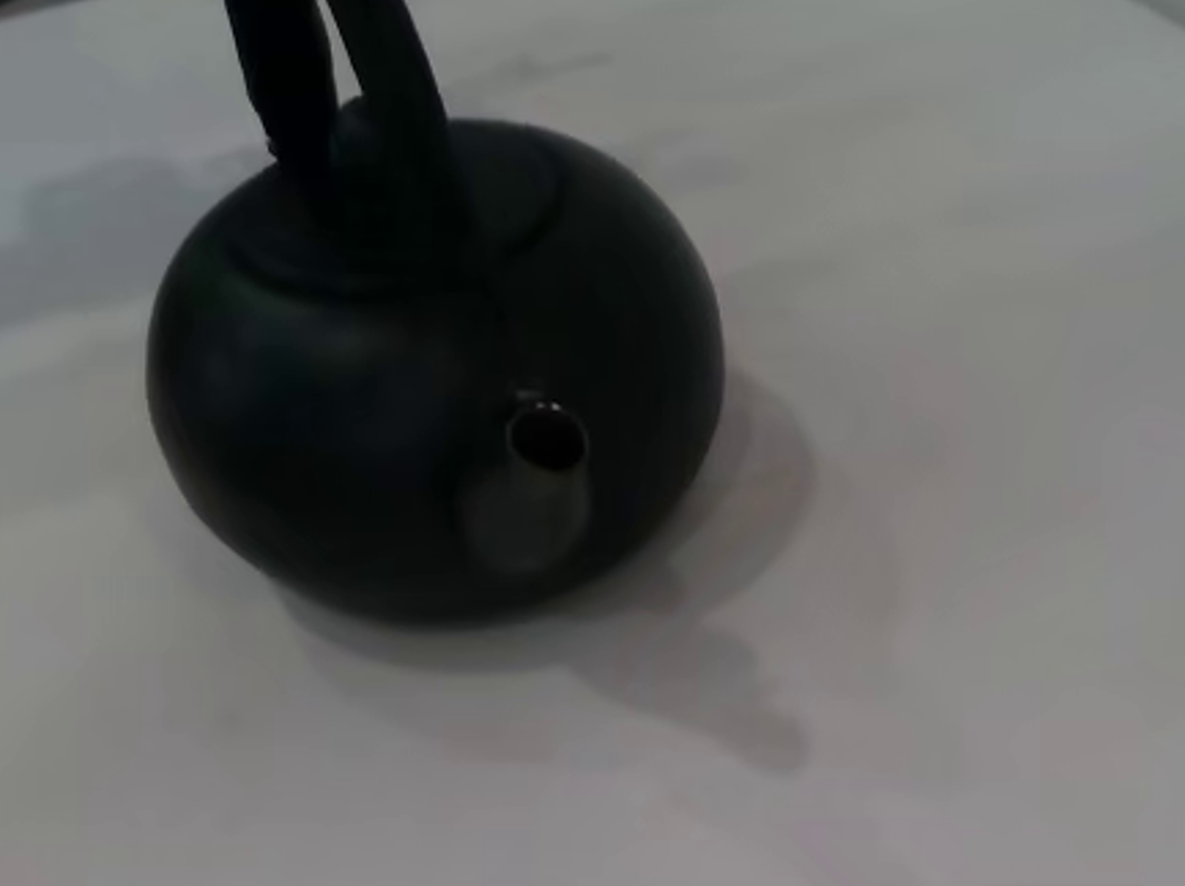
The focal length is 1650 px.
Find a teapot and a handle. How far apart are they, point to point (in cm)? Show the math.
Teapot: at (436, 365), depth ≈ 34.2 cm
Handle: at (395, 105), depth ≈ 31.8 cm
Difference in the image plane ≈ 4.5 cm
Depth difference = 34.2 − 31.8 = 2.4 cm
Distance = √(difference in the image plane² + depth difference²) = √(4.5² + 2.4²) = 5.1 cm
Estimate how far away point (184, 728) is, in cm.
38.4
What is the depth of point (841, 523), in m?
0.415
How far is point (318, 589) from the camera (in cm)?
37.5
